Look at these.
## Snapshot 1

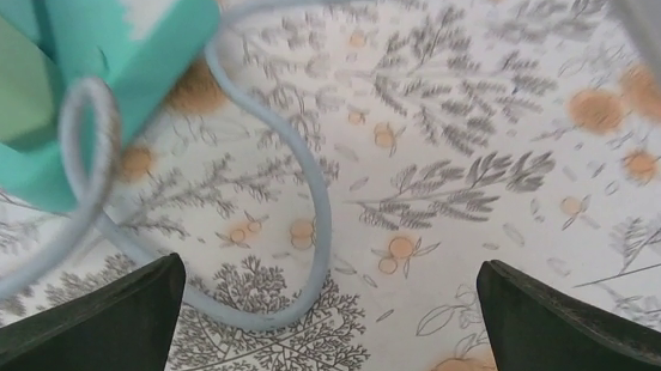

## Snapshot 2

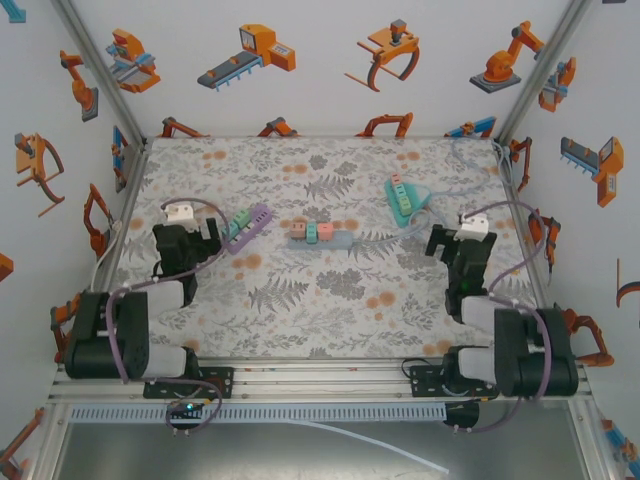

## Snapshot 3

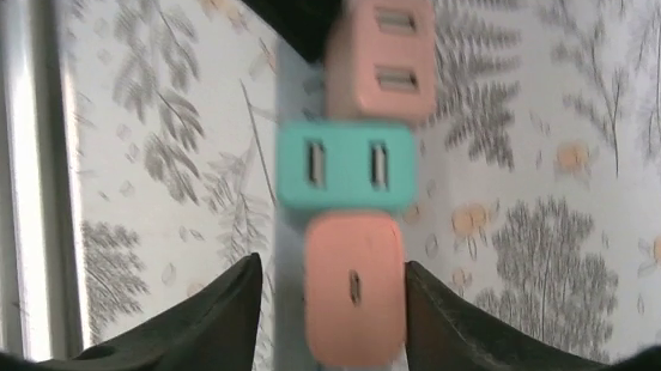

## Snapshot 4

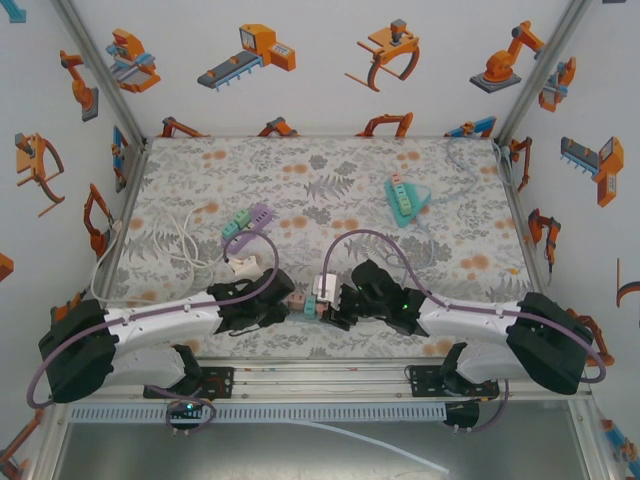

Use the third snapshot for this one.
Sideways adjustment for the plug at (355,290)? Right: 0.7 cm.
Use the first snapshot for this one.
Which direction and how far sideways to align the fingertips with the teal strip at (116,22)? Left: 10.1 cm.
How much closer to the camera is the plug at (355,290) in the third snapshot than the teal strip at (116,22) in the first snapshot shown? 8.8 cm.
